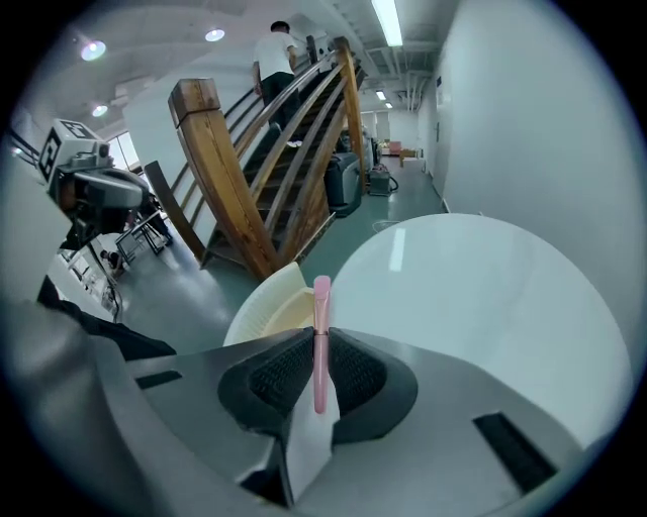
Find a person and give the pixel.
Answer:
(278, 52)

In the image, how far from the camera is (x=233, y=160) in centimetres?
51.8

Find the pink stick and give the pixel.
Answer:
[320,304]

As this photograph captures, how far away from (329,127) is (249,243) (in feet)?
5.141

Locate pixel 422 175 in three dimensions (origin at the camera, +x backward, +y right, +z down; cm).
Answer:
(-303.8, 238.6, -189.7)

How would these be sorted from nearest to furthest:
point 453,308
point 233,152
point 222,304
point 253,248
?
point 453,308, point 233,152, point 253,248, point 222,304

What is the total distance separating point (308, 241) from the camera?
144.6cm

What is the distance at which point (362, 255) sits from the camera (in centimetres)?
22.0

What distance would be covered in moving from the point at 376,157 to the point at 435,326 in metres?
3.647

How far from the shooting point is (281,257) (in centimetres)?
115.3

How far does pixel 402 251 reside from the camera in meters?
0.212

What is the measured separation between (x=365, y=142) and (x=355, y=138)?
0.403 metres

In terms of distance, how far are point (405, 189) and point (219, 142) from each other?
283.1cm

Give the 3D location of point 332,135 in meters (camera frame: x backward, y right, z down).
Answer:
(-1.439, 0.105, -1.313)

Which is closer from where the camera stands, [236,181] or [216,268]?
[236,181]

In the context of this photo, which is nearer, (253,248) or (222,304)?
(253,248)

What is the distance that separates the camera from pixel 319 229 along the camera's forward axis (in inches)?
62.40

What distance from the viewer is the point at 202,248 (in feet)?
5.260

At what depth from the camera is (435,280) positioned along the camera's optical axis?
163 millimetres
